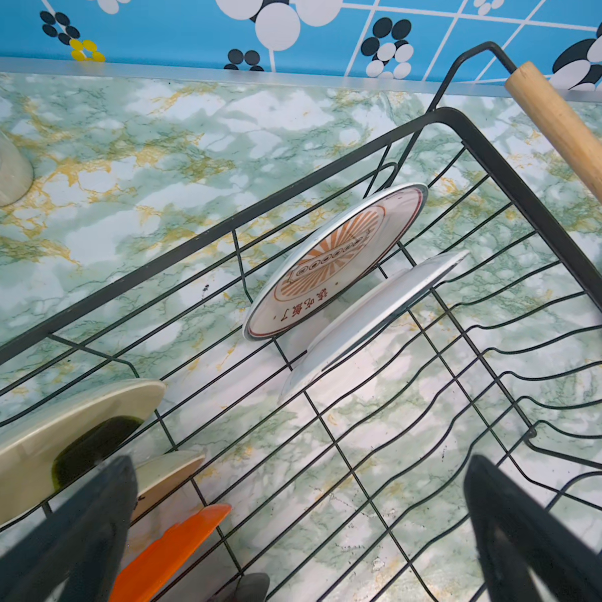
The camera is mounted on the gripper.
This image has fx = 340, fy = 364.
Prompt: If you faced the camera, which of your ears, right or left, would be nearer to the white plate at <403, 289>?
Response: left

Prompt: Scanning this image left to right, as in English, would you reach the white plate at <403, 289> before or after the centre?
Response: after

